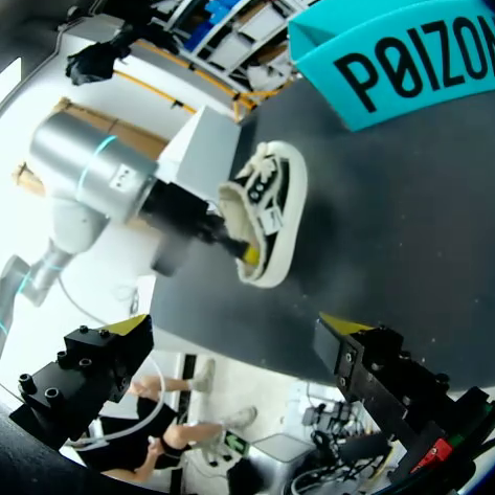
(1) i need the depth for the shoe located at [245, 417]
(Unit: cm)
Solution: 104.0 centimeters
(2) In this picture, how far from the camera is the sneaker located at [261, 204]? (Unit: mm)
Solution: 312 millimeters
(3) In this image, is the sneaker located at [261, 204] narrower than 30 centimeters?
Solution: yes
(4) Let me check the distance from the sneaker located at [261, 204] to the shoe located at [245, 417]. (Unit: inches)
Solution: 53.0 inches
